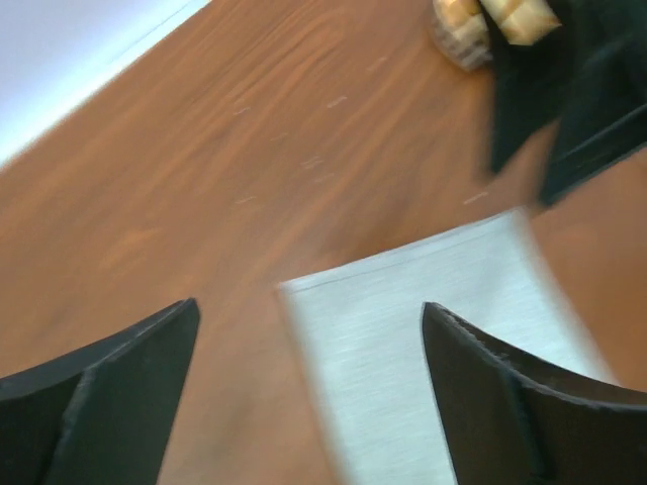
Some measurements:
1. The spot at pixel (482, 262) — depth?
The spot at pixel (482, 262) sits about 39.6 cm away.
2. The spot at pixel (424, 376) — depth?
The spot at pixel (424, 376) sits about 34.3 cm away.
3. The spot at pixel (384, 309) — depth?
The spot at pixel (384, 309) sits about 36.4 cm away.
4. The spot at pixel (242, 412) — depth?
The spot at pixel (242, 412) sits about 31.9 cm away.
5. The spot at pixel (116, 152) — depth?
The spot at pixel (116, 152) sits about 40.0 cm away.
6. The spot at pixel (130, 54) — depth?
The spot at pixel (130, 54) sits about 45.1 cm away.
